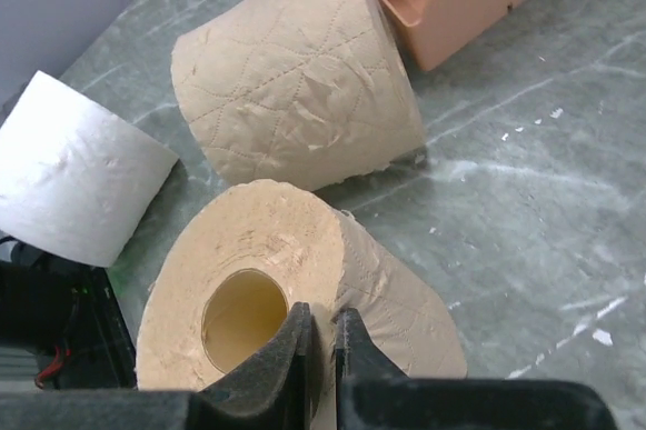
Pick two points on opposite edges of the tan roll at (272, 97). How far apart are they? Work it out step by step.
Actual size ~ 11.0 cm
Endpoints: (190, 125), (398, 56)
Size in pixels = sqrt((398 - 190)**2 + (125 - 56)**2) = 219 px
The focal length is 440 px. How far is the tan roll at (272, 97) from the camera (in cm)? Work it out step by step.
Distance = focal length * actual size / size in pixels = 440 * 11.0 / 219 = 22.1 cm
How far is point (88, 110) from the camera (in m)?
0.277
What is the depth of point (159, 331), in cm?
18.2
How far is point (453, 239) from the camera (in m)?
0.257
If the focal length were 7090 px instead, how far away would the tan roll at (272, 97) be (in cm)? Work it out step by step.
Distance = focal length * actual size / size in pixels = 7090 * 11.0 / 219 = 356.1 cm
